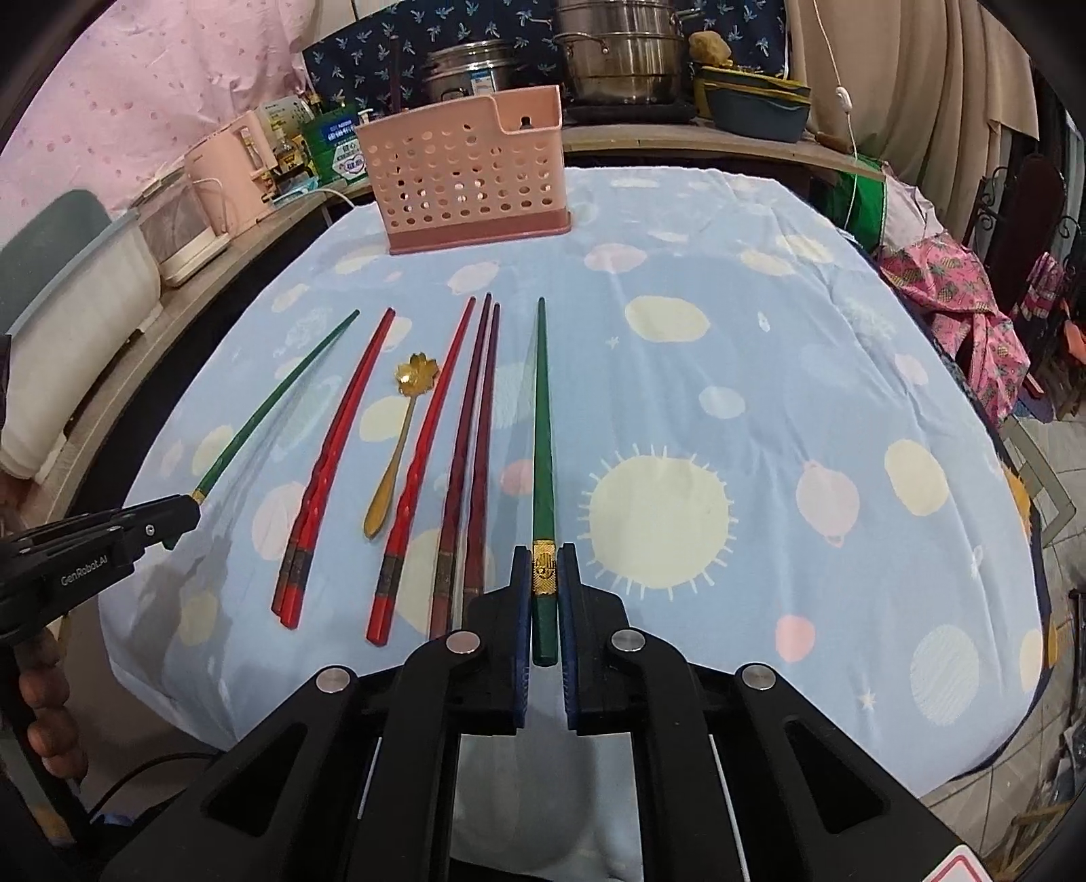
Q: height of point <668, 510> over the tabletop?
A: ~0.000 m
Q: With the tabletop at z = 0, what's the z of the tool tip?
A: ~0.031 m
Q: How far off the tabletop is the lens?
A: ~0.155 m
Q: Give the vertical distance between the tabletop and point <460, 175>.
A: ~0.068 m
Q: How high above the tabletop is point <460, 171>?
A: ~0.071 m
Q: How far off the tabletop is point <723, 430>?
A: ~0.000 m
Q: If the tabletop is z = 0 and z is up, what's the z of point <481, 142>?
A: ~0.097 m
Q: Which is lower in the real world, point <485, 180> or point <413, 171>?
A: point <485, 180>
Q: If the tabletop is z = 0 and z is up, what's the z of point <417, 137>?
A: ~0.115 m
